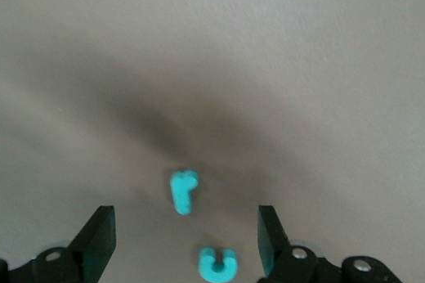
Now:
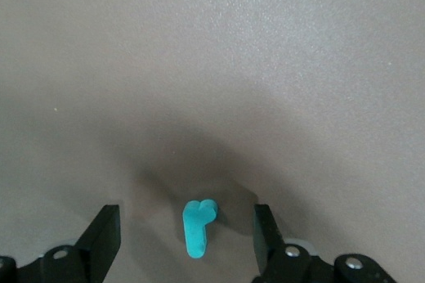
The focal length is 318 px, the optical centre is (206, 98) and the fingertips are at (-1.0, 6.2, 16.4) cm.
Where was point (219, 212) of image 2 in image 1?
[200, 180]
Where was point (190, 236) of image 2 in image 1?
[177, 198]
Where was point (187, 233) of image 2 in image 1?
[174, 196]
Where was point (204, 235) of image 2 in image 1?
[189, 198]
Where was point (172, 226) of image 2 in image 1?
[160, 190]
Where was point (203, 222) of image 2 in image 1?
[187, 187]
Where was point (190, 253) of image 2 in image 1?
[178, 211]
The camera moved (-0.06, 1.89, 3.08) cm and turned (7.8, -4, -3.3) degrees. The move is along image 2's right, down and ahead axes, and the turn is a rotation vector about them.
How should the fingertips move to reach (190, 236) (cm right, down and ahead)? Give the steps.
Same point in image 1: (177, 198)
Lens distortion: small
Without the rotation = (177, 198) rotated by (-7.8, 4, 3.3) degrees = (191, 246)
Shift in y = 246 - 236 = 10 px
Pixels from centre = 246 - 98 = 148 px
Depth = (focal length * move down - pixels from centre * move ahead) / shift = (318 * 1.89 - 148 * 3.08) / 10 = (601.02 - 455.84) / 10 = 145.18 / 10 = 14.5 cm
Right of the camera = (x - centre x) * depth / focal length = (190 - 206) * 14.5 / 318 = -0.7 cm
Down from the camera = (y - centre y) * depth / focal length = (236 - 98) * 14.5 / 318 = 6.3 cm
From the fingertips = (right, down, depth) - fingertips = (-0.7, 6.3, 14.5) - (-1.0, 6.2, 16.4) = (0.3, 0.1, -1.9) cm
Between the fingers? yes
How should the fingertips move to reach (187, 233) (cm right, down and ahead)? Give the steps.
Same point in image 1: (174, 196)
Lens distortion: small
Without the rotation = (174, 196) rotated by (-7.8, 4, 3.3) degrees = (188, 244)
Shift in y = 244 - 233 = 11 px
Pixels from centre = 244 - 98 = 146 px
Depth = (focal length * move down - pixels from centre * move ahead) / shift = (318 * 1.89 - 146 * 3.08) / 11 = (601.02 - 449.68) / 11 = 151.34 / 11 = 13.8 cm
Right of the camera = (x - centre x) * depth / focal length = (187 - 206) * 13.8 / 318 = -0.8 cm
Down from the camera = (y - centre y) * depth / focal length = (233 - 98) * 13.8 / 318 = 5.9 cm
From the fingertips = (right, down, depth) - fingertips = (-0.8, 5.9, 13.8) - (-1.0, 6.2, 16.4) = (0.2, -0.3, -2.6) cm
Between the fingers? maybe
